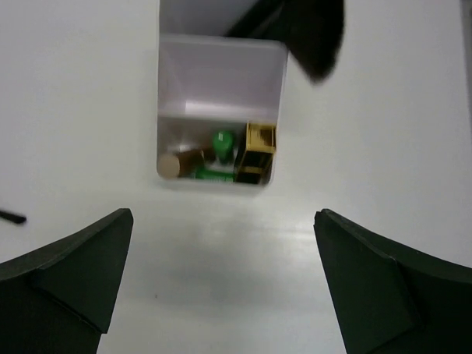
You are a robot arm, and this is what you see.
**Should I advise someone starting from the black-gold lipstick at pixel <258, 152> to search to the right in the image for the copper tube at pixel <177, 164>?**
no

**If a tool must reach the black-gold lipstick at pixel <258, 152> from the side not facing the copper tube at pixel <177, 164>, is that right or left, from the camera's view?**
right

